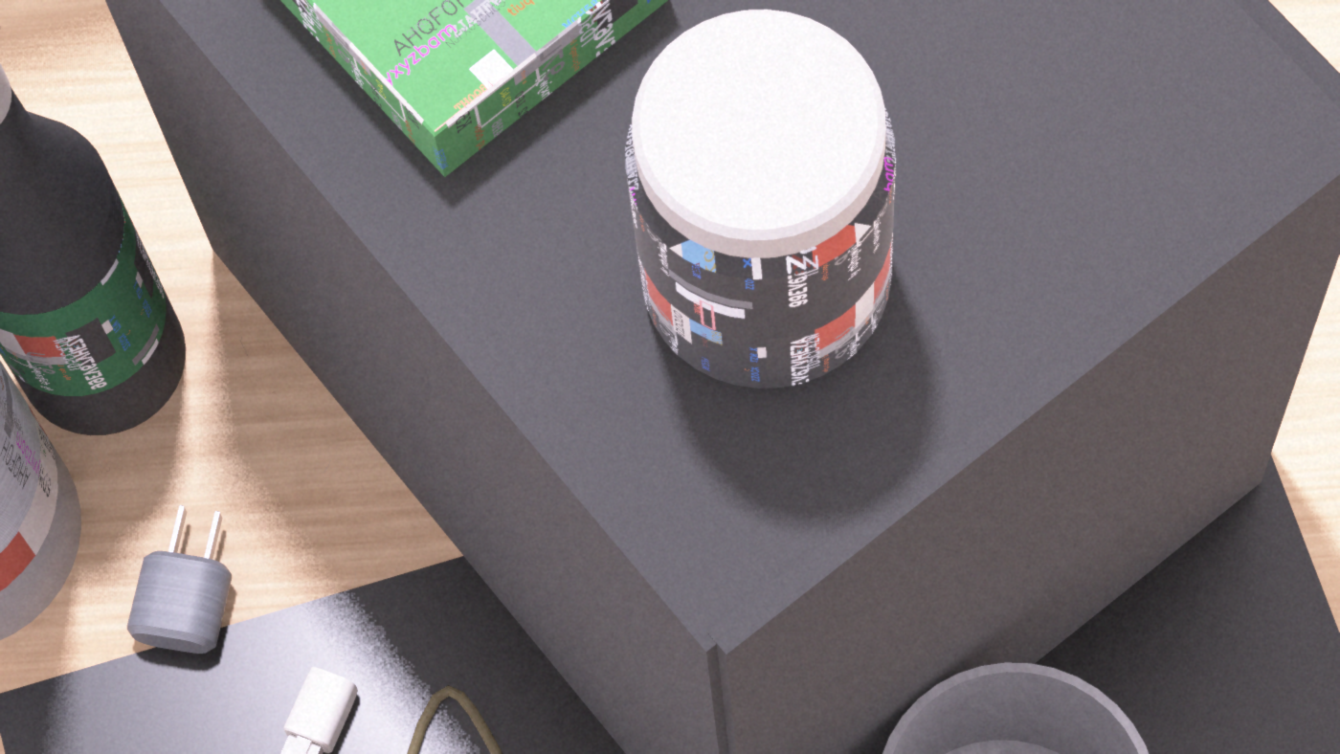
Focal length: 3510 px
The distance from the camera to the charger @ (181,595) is 119 cm.
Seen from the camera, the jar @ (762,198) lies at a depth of 84 cm.
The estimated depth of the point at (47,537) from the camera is 118 cm.
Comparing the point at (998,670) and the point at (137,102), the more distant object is the point at (137,102).
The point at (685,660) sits 94 cm from the camera.
